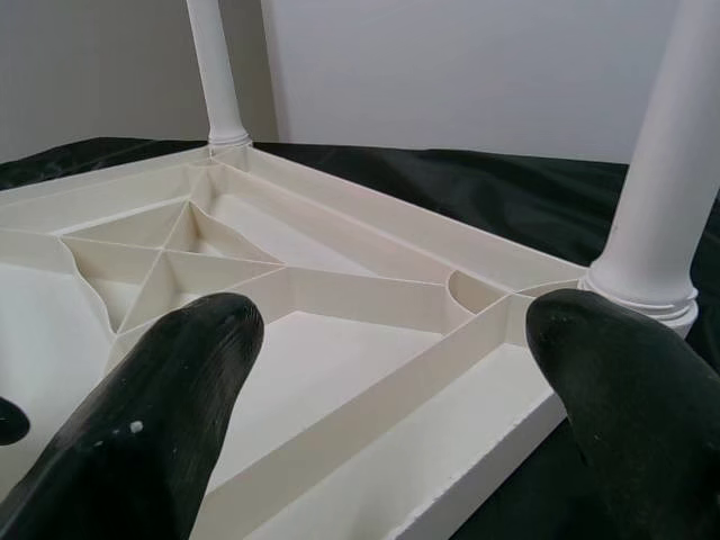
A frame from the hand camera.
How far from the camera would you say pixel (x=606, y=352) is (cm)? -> 7.3 centimetres, roughly.
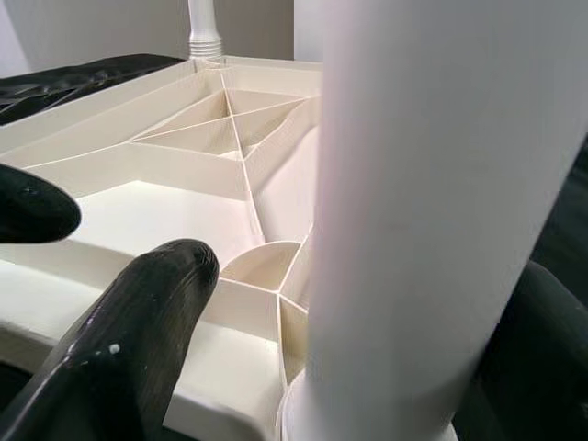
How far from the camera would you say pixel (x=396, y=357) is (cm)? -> 6.4 centimetres, roughly.
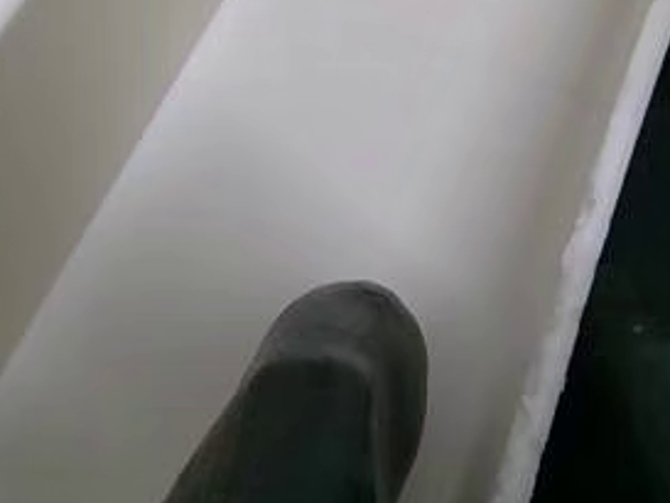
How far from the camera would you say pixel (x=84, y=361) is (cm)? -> 13.5 centimetres, roughly.
